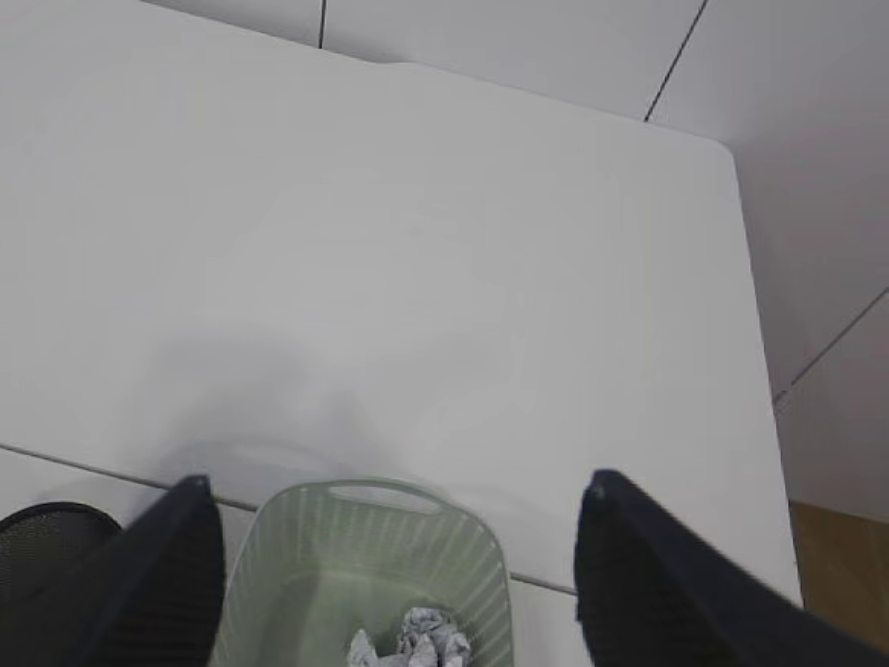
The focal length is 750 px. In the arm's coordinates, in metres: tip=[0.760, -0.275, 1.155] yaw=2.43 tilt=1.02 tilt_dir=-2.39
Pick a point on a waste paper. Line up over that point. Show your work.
Waste paper: at (409, 664)
Where the gripper would land: below the image
Offset right in the image: about 0.064 m
Offset up in the image: about 0.031 m
Image right, in the arm's axes = (cos(yaw), sin(yaw)) = (cos(2.43), sin(2.43)) = (-0.757, 0.653)
Image up, in the arm's axes = (-sin(yaw), cos(yaw)) = (-0.653, -0.757)
Move = offset right * image right + offset up * image up = 0.064 * (-0.757, 0.653) + 0.031 * (-0.653, -0.757) = (-0.069, 0.018) m
Goal = tip + move = (0.760, -0.275) + (-0.069, 0.018) = (0.691, -0.257) m
Distance to move = sqrt((-0.069)^2 + 0.018^2) = 0.071 m
Lined up to begin with (within 0.02 m)? 0.071 >= 0.02, so no
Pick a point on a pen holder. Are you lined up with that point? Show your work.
Pen holder: at (20, 557)
Where the gripper would land: below the image
Offset right in the image: about -0.145 m
Offset up in the image: about 0.081 m
Image right, in the arm's axes = (cos(yaw), sin(yaw)) = (cos(2.43), sin(2.43)) = (-0.757, 0.653)
Image up, in the arm's axes = (-sin(yaw), cos(yaw)) = (-0.653, -0.757)
Move = offset right * image right + offset up * image up = -0.145 * (-0.757, 0.653) + 0.081 * (-0.653, -0.757) = (0.057, -0.156) m
Goal = tip + move = (0.760, -0.275) + (0.057, -0.156) = (0.817, -0.431) m
Distance to move = sqrt(0.057^2 + (-0.156)^2) = 0.166 m
Lined up (within 0.02 m)? 0.166 >= 0.02, so no
